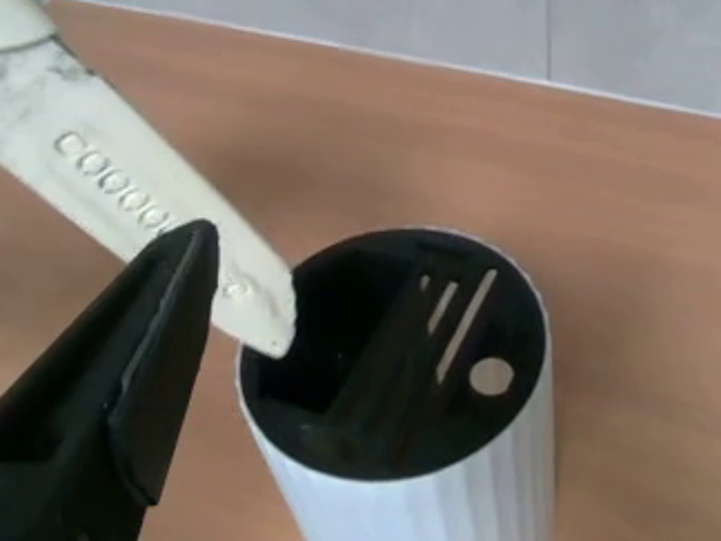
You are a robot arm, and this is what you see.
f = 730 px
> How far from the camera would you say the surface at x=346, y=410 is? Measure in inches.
Its depth is about 12.7 in.
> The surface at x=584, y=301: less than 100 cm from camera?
yes
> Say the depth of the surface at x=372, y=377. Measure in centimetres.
Estimated at 32.8 cm.
